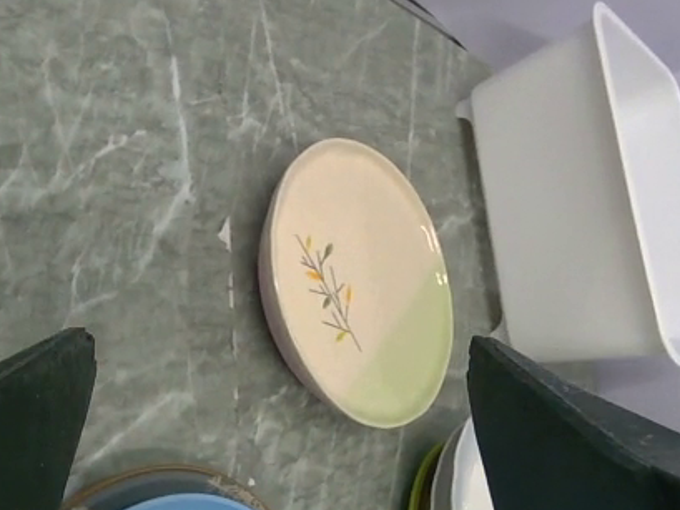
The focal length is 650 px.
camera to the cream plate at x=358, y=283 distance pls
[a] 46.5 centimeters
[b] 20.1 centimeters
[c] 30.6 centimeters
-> a
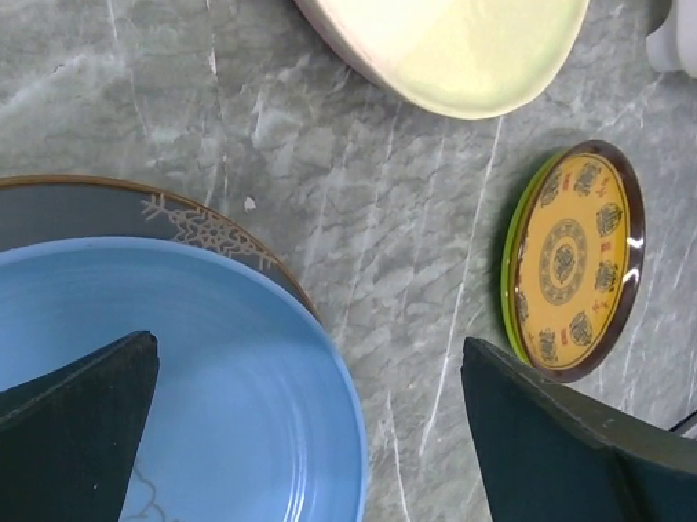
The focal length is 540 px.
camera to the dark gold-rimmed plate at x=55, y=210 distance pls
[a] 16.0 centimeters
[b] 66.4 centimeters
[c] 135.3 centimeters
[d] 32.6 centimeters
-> a
